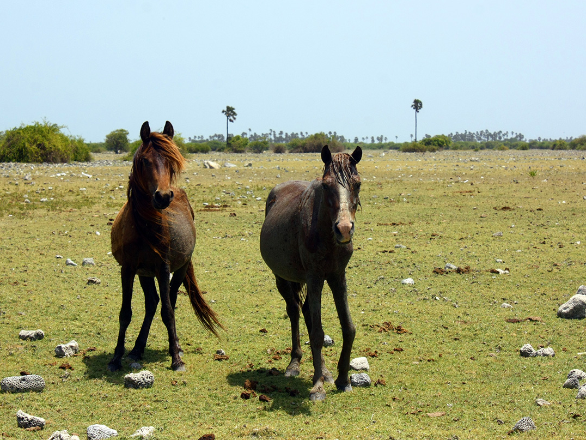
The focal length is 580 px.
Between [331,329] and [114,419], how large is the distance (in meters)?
3.48

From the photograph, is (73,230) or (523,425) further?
(73,230)

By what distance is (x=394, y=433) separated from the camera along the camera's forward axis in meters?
4.62

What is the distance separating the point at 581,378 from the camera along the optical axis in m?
5.59

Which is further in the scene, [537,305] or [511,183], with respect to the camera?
[511,183]

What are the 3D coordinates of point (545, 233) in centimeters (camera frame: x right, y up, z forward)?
(597, -32, 1383)

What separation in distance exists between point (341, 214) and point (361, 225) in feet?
36.6

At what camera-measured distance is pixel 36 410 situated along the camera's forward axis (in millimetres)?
5130

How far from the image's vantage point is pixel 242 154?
224 feet

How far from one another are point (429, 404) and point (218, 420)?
6.23ft

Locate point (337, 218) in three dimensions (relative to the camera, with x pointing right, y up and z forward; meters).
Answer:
(0.37, 0.01, 4.93)

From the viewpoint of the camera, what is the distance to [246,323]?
8123 millimetres

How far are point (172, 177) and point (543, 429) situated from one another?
4.44m

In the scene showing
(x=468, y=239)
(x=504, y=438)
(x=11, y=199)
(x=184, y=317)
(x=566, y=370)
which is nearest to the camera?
(x=504, y=438)

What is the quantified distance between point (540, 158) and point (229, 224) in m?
34.8

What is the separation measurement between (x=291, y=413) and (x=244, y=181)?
21654 mm

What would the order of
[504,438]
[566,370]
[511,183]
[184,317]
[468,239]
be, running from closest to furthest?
[504,438] < [566,370] < [184,317] < [468,239] < [511,183]

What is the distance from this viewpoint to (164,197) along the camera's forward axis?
5.93 meters

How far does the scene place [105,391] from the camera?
5686mm

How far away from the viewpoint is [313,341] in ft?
18.5

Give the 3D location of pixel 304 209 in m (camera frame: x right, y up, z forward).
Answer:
(0.11, 0.10, 5.82)

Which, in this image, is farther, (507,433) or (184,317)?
(184,317)

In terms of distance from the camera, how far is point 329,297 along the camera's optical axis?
9306mm
